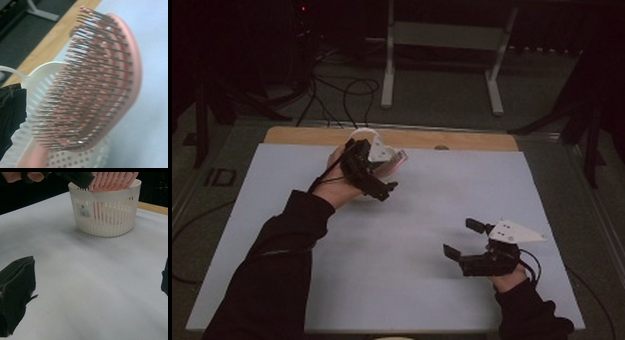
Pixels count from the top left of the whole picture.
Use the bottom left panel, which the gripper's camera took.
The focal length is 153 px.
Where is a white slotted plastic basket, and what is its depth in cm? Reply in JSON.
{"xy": [105, 206], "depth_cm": 28.9}
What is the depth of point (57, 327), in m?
0.190
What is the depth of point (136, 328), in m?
0.178
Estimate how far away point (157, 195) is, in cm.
165.8
